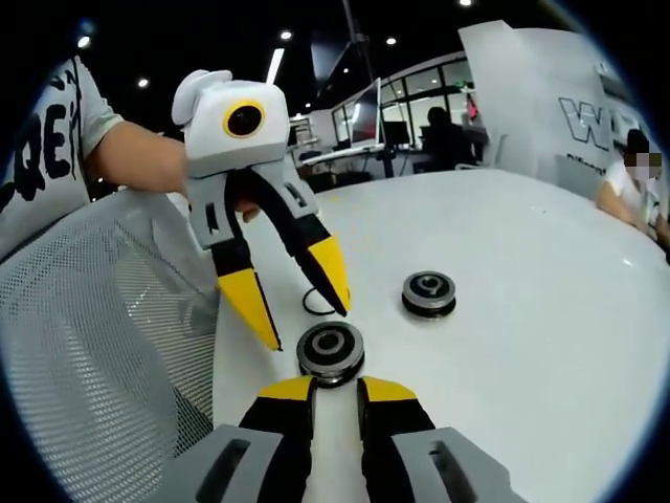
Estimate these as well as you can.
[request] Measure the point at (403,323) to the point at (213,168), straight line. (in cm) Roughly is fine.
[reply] 17 cm
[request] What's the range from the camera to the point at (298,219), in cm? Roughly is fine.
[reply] 14 cm
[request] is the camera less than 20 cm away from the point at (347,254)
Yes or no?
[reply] No
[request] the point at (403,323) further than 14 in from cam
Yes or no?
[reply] No
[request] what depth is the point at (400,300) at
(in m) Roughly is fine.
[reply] 0.18 m
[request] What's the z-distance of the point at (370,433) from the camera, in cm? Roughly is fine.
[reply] 6 cm
